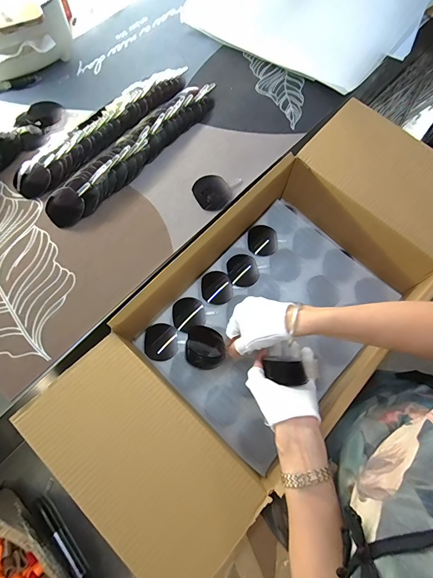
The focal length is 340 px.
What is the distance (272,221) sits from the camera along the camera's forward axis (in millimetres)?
669

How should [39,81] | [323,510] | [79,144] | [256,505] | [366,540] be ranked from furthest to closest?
[39,81], [79,144], [256,505], [323,510], [366,540]

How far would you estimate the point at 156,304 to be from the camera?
618 mm

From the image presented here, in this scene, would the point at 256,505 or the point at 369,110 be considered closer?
the point at 256,505

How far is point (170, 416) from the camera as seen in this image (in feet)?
1.469

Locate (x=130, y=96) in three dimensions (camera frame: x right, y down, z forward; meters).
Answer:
(-0.149, -0.333, 0.592)

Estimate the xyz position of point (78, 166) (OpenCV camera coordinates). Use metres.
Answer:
(-0.226, -0.199, 0.557)

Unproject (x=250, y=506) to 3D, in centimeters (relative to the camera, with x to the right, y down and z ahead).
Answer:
(4.1, 26.3, 41.5)

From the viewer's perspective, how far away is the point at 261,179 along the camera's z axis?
1.978 feet

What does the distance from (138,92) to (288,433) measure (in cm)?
59.1

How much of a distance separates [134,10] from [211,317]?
0.652 m

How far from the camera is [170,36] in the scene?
0.675 meters

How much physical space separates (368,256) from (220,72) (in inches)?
17.16

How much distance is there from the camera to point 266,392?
441mm

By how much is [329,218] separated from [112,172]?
0.389m

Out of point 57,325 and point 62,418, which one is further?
point 57,325

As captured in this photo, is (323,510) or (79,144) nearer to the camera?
(323,510)

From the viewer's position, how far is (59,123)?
59.4cm

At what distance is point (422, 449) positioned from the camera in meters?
0.250

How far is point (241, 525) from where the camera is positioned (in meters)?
0.410

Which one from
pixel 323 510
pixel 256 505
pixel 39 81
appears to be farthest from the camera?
pixel 39 81

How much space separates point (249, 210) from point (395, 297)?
0.312 metres

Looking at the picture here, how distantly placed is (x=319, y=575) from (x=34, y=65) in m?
0.872
